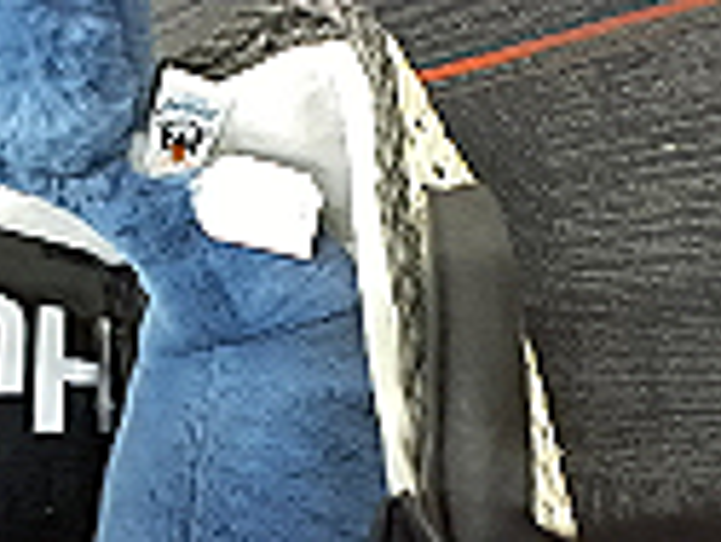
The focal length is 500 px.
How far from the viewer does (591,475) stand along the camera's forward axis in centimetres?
24.5

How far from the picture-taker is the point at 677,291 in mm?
247

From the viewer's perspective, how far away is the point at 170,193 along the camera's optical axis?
0.634 ft

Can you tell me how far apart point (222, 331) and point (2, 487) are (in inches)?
4.90

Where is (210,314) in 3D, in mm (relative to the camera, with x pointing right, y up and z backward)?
(-66, -19, -218)

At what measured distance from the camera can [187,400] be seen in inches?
8.46

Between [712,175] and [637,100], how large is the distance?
57 mm

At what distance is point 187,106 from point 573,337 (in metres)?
0.214

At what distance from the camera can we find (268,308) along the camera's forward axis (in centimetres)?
22.2

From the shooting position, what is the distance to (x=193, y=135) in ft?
0.606

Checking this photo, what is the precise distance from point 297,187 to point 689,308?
19.5cm

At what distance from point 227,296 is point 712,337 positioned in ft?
0.734

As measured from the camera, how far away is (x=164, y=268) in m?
0.206

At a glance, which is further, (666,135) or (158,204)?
(666,135)

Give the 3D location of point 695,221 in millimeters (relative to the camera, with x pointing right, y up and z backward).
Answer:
(165, 24, -251)

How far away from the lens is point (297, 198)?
202mm

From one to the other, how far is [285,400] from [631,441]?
0.545 feet

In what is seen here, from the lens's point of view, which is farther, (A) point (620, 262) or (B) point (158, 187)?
(A) point (620, 262)

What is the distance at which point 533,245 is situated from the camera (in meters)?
0.283

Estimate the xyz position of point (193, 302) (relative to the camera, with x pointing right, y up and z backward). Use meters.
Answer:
(-0.072, -0.014, -0.215)
